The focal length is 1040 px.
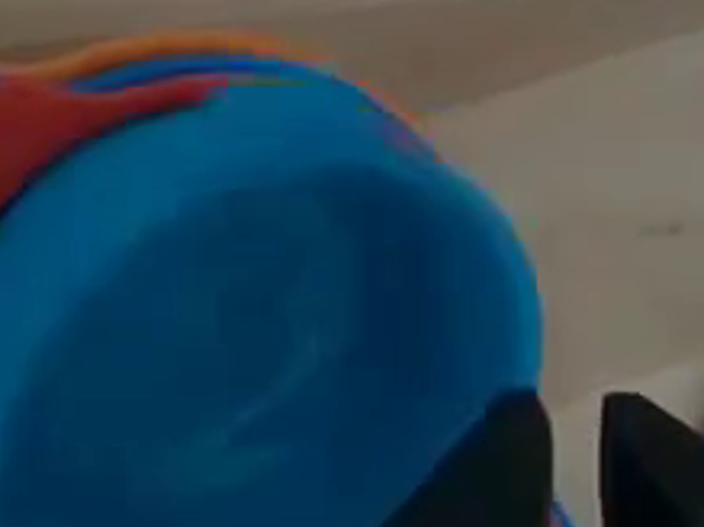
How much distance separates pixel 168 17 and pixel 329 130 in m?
0.074

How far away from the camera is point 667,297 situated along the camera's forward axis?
242mm

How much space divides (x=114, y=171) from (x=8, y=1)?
0.239 ft

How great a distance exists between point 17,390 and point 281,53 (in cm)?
9.9

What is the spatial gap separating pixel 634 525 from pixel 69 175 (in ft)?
0.234

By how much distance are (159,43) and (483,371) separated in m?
0.087

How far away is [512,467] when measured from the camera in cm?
8.2

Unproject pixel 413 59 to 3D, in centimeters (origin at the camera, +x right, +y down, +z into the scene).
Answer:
(1.2, -4.0, 20.4)

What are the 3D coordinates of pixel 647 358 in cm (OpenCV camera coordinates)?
(7.1, 2.3, 24.3)

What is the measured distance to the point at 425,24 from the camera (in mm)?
204

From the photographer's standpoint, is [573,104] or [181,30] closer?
[181,30]

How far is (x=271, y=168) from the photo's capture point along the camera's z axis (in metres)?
0.119

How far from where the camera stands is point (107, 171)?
0.384 ft

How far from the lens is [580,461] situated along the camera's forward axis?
0.791ft

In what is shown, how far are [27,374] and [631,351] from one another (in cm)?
16.3

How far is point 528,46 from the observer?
0.214 m

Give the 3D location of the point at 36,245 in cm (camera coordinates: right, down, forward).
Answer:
(-3.3, -0.2, 11.6)

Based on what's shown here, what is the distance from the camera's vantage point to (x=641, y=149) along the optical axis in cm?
23.1

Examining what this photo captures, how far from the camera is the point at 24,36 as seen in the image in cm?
17.7
